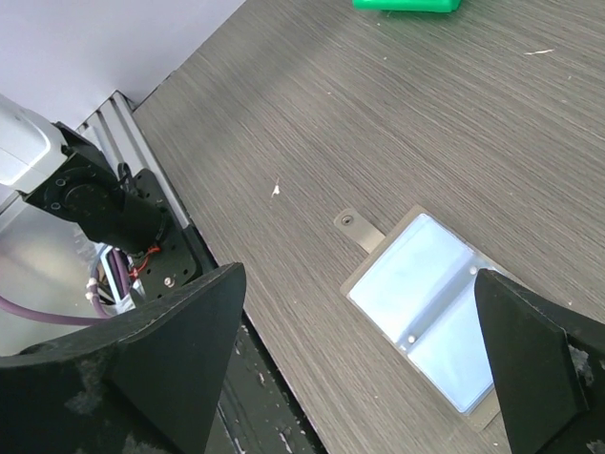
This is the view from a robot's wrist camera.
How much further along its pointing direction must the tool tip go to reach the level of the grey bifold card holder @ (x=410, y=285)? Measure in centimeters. The grey bifold card holder @ (x=410, y=285): 9.6 centimeters.
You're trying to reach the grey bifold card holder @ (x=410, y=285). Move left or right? That's right.
